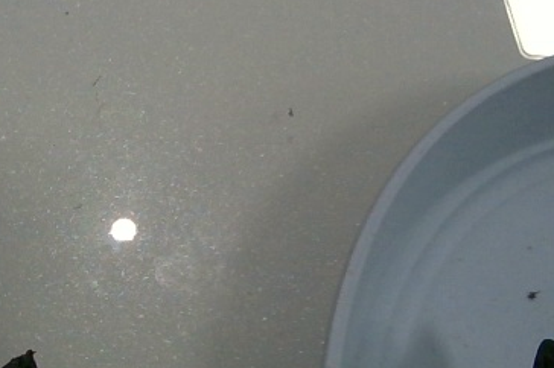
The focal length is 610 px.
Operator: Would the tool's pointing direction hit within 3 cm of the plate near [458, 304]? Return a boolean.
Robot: False
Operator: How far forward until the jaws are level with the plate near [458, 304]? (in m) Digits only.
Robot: 0.030
